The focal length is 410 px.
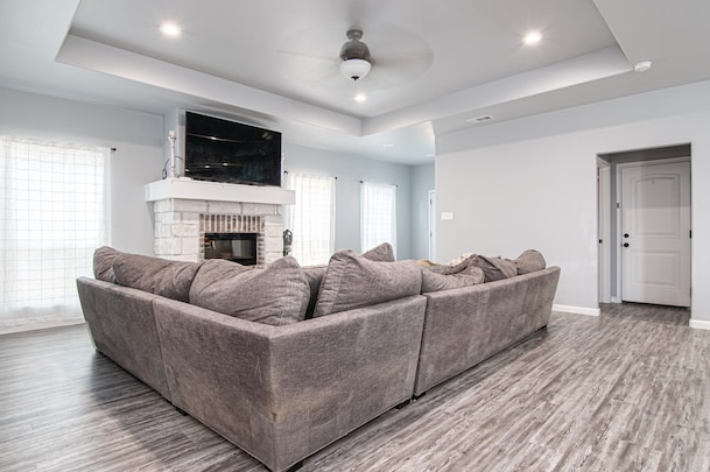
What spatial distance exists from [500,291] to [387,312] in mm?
1219

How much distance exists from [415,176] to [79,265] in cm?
645

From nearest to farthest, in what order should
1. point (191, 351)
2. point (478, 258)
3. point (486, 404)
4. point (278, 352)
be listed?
point (278, 352)
point (191, 351)
point (486, 404)
point (478, 258)

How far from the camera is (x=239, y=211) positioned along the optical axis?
17.3ft

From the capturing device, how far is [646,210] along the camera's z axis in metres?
5.20

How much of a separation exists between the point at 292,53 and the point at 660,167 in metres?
4.68

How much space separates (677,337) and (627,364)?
3.80ft

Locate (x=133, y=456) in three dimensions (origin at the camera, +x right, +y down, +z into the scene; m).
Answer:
(-0.98, 0.97, 1.81)

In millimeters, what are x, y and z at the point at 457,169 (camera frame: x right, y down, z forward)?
(1482, -959, 5856)

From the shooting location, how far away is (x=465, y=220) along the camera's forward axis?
227 inches

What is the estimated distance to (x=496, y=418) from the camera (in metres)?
2.13

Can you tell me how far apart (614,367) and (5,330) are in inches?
204

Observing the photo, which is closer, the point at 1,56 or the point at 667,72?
the point at 1,56

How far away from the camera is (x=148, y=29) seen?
11.5 ft

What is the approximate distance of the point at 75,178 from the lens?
4.32 m

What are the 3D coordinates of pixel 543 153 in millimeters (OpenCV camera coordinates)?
(2338, -1024, 5016)

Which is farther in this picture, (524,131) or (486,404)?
(524,131)

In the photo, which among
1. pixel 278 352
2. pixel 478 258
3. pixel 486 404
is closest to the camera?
pixel 278 352

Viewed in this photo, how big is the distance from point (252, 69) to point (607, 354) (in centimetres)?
426

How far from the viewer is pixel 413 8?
3.18 metres

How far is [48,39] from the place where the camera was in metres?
3.03

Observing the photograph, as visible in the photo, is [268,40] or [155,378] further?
[268,40]

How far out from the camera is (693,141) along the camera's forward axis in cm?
401
